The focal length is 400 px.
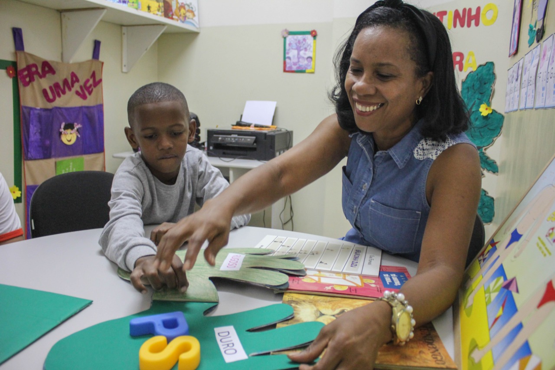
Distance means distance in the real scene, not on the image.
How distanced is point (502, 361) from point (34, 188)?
7.86 feet

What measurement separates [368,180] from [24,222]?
6.75 feet

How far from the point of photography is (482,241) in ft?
3.44

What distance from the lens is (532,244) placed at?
0.60m

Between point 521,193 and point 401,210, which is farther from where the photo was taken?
point 521,193

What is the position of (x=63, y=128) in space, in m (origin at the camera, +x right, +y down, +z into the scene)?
(-1.26, -0.33, 2.37)

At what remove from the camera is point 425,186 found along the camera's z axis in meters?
0.96

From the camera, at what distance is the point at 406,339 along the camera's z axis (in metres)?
0.63

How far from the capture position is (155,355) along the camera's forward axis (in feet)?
1.87

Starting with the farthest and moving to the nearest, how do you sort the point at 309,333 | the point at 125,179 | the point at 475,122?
1. the point at 475,122
2. the point at 125,179
3. the point at 309,333

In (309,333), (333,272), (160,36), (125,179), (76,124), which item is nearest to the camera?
(309,333)

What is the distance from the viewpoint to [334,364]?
0.55 metres

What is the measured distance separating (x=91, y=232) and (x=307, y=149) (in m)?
0.69

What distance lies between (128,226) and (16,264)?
0.85 feet

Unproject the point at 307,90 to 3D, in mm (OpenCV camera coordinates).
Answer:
(218, -682, 2924)

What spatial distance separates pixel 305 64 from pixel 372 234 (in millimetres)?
2054

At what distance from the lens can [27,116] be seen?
216 cm

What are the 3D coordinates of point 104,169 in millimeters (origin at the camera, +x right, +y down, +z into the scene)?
(-1163, -102, 2715)

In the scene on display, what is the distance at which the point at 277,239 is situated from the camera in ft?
3.78

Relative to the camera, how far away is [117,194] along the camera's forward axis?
115 cm

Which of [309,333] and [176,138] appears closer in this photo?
[309,333]

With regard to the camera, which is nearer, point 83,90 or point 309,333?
point 309,333

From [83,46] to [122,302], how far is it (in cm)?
225
